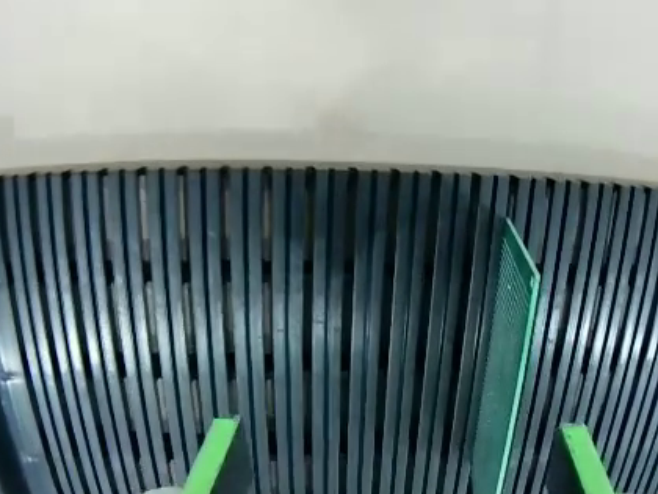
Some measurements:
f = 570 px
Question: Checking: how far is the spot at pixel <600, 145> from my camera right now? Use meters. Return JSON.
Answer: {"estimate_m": 0.229}

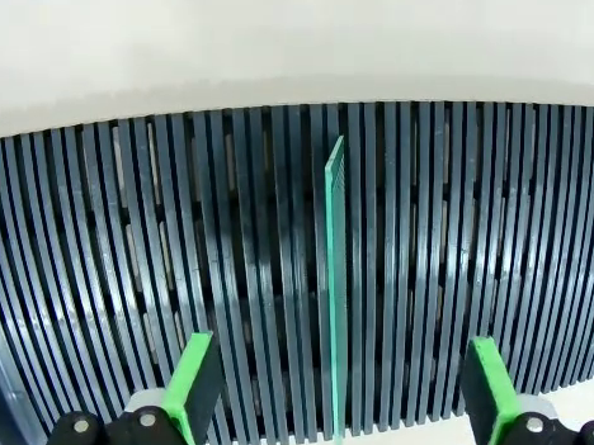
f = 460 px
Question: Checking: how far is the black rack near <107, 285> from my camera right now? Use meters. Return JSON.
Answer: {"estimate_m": 0.199}

